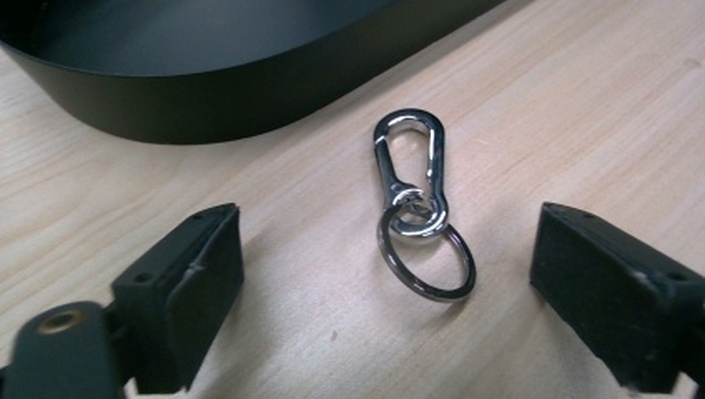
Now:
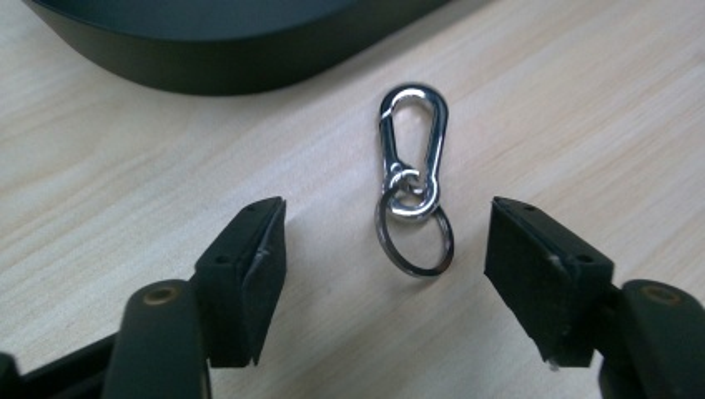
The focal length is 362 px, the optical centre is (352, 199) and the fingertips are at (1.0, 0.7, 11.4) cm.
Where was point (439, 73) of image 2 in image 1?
[430, 102]
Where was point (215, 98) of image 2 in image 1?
[206, 145]
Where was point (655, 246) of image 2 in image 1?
out of view
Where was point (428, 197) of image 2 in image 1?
[436, 214]
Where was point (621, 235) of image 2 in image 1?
[671, 239]
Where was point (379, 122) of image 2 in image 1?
[374, 147]
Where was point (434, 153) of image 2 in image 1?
[437, 169]
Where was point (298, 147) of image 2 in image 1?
[291, 182]
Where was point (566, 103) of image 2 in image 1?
[567, 114]
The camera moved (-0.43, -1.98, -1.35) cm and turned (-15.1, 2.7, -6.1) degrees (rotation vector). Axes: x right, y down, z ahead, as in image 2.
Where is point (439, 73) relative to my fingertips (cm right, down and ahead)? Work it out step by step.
In image 1: (430, 102)
Lens distortion: small
Without the rotation = (430, 102) rotated by (15.1, -2.7, 6.1) degrees = (436, 0)
Parallax in y = 0 - 73 = -73 px
Pixels from centre = 0 - 199 = -199 px
Depth = (focal length * move down - pixels from centre * move ahead) / parallax = (362 * (-1.98) - (-199) * (-1.35)) / (-73) = (-716.76 - 268.65) / (-73) = -985.41 / (-73) = 13.5 cm
Right of the camera = (x - centre x) * depth / focal length = (439 - 352) * 13.5 / 362 = 3.2 cm
Down from the camera = (y - centre y) * depth / focal length = (73 - 199) * 13.5 / 362 = -4.7 cm
From the fingertips = (right, down, depth) - fingertips = (3.2, -4.7, 13.5) - (1.0, 0.7, 11.4) = (2.2, -5.4, 2.1) cm
Between the fingers? no
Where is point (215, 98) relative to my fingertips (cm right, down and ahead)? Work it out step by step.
In image 1: (206, 145)
Lens distortion: small
Without the rotation = (206, 145) rotated by (15.1, -2.7, 6.1) degrees = (185, 20)
Parallax in y = 20 - 98 = -78 px
Pixels from centre = 20 - 199 = -179 px
Depth = (focal length * move down - pixels from centre * move ahead) / parallax = (362 * (-1.98) - (-179) * (-1.35)) / (-78) = (-716.76 - 241.65) / (-78) = -958.41 / (-78) = 12.3 cm
Right of the camera = (x - centre x) * depth / focal length = (215 - 352) * 12.3 / 362 = -4.7 cm
Down from the camera = (y - centre y) * depth / focal length = (98 - 199) * 12.3 / 362 = -3.4 cm
From the fingertips = (right, down, depth) - fingertips = (-4.7, -3.4, 12.3) - (1.0, 0.7, 11.4) = (-5.7, -4.1, 0.9) cm
Between the fingers? no
